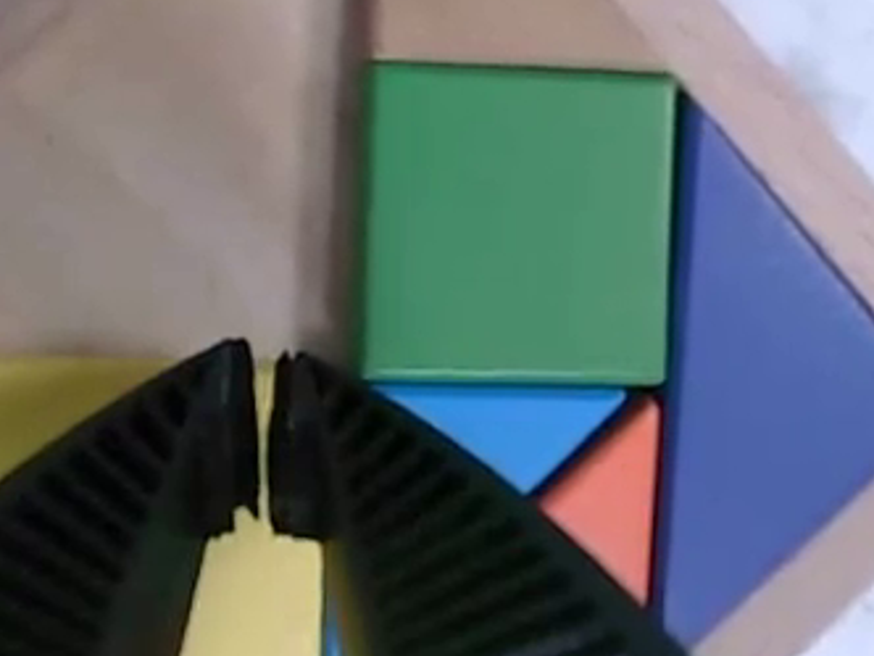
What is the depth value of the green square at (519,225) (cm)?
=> Its depth is about 13.2 cm.
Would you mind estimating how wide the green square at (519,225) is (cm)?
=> It's about 3.5 cm across.
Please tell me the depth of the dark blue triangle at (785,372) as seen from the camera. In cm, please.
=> 13.6 cm from the camera.
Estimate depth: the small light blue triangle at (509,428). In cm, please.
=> 13.3 cm from the camera.
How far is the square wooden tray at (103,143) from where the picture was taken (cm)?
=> 13.4 cm from the camera.
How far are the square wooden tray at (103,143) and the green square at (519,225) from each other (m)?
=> Approximately 0.048 m.
